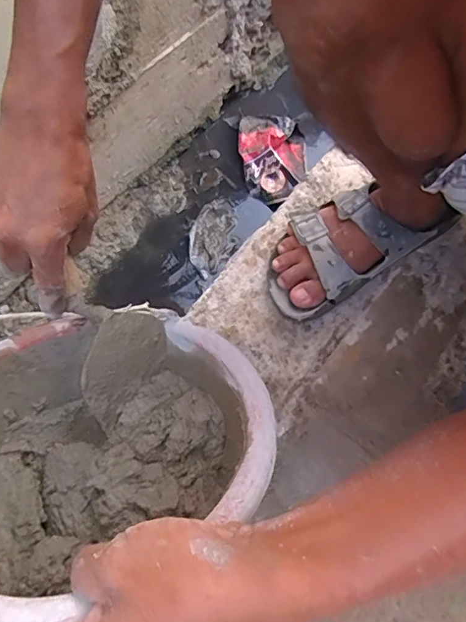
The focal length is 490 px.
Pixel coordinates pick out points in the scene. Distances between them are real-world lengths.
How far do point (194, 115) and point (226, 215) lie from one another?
221 mm

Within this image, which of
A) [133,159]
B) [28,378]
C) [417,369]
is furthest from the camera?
[133,159]

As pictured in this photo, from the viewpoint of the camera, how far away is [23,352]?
1.354 feet

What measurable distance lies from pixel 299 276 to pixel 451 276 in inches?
6.97

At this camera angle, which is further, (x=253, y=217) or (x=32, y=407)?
(x=253, y=217)

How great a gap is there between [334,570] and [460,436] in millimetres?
101

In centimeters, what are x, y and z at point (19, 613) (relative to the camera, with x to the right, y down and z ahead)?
(-10.1, 14.3, 24.4)

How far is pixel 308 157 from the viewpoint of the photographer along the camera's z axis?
1046mm

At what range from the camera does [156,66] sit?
2.583ft

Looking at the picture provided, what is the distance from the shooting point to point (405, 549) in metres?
0.24

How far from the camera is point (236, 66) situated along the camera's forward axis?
0.99 m

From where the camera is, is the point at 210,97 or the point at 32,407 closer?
the point at 32,407

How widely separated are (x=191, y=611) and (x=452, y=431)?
162 mm

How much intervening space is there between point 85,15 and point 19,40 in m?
0.05

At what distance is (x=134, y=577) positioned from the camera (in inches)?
8.79

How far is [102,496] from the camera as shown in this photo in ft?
1.18

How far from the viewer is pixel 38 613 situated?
0.24 meters

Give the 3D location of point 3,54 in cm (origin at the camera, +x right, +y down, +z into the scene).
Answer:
(-25.4, -28.3, 51.8)

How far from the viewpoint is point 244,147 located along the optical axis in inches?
39.53

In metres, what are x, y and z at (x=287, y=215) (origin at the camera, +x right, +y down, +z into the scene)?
(0.066, -0.118, 0.596)

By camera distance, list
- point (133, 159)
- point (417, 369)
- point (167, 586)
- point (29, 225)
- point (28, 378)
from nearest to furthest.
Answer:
point (167, 586) < point (29, 225) < point (28, 378) < point (417, 369) < point (133, 159)

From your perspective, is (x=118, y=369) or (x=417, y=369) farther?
(x=417, y=369)

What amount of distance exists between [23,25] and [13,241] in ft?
0.45
